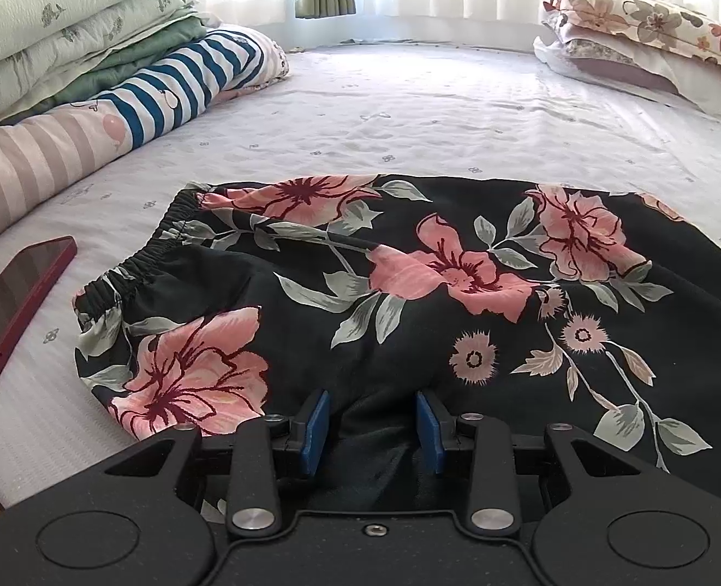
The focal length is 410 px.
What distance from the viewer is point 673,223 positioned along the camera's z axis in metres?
0.22

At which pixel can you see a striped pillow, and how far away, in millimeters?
(181, 84), 566 millimeters

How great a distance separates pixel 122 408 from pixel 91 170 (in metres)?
0.45

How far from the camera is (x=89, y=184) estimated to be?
0.41 m

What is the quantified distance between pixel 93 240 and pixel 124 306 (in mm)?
167

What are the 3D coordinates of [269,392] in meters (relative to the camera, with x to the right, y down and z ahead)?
(-0.036, 0.039, 0.154)

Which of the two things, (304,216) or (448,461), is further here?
(304,216)

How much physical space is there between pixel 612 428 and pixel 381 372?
10.0cm

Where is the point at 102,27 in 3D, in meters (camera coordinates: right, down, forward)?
(-0.394, -0.403, 0.424)

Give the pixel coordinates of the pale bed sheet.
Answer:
(405, 111)

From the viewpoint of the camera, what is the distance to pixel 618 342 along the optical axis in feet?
0.57

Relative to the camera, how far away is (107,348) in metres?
0.17

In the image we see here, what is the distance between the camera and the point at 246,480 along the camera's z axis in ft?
0.23

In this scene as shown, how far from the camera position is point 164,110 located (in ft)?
1.75

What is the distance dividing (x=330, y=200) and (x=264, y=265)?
0.237 feet

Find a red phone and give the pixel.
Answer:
[6,313]

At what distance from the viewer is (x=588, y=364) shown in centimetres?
16.4

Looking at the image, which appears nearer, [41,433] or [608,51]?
[41,433]

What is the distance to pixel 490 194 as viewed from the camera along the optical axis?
25.1 cm

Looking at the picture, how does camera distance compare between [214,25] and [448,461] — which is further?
[214,25]
